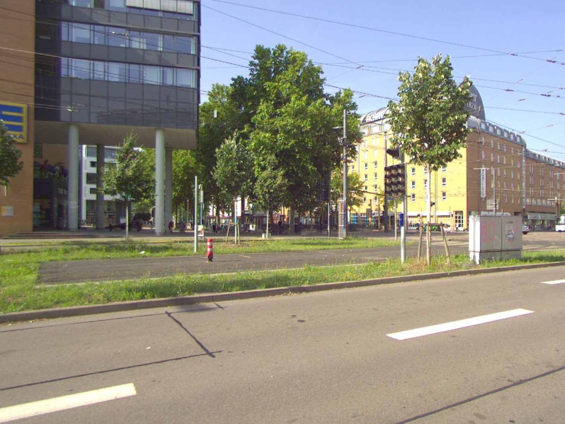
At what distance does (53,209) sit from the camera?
148ft

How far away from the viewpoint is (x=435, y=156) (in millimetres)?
10723

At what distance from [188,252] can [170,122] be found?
23.7m

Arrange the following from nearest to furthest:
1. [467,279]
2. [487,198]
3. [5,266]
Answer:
[467,279]
[5,266]
[487,198]

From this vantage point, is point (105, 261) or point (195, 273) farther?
point (105, 261)

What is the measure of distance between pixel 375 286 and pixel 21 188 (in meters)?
33.6

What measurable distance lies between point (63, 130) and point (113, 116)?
7.72 m

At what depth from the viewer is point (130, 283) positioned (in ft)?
28.2

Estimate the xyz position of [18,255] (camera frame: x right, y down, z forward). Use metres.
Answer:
(-10.11, 1.59, 15.71)

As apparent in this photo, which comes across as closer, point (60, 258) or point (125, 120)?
point (60, 258)

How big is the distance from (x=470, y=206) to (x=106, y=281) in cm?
7921

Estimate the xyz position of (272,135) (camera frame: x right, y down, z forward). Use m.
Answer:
(-0.90, -7.30, 39.49)

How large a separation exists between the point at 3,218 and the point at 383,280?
3368cm

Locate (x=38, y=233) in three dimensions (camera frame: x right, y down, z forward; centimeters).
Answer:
(-1935, 165, 3250)

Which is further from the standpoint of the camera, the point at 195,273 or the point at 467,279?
the point at 195,273

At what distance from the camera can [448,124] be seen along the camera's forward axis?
10441 mm

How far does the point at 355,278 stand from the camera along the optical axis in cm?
827

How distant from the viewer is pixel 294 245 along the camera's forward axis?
69.7ft

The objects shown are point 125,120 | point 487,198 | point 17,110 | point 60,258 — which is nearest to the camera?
point 60,258

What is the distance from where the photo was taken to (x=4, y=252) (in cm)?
1649

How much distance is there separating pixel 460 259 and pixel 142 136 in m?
38.6

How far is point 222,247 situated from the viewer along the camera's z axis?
20.1 metres

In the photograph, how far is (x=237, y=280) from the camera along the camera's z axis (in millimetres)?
8119
